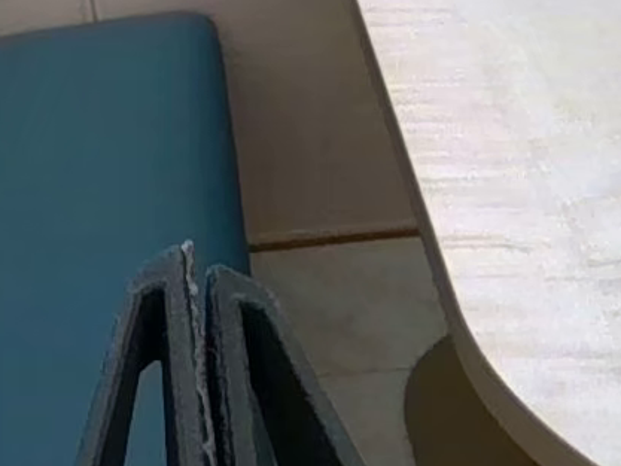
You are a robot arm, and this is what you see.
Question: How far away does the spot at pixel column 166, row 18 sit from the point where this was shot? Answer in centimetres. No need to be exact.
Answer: The spot at pixel column 166, row 18 sits about 137 cm away.

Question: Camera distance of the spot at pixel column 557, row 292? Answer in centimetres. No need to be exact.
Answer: 42 cm or so.

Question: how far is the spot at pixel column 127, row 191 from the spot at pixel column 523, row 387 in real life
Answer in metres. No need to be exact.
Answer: Straight line: 0.71 m.

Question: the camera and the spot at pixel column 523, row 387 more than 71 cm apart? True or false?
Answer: false

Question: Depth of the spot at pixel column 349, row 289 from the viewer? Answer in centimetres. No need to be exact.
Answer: Close to 161 cm.

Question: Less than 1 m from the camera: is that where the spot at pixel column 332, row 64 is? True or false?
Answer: false

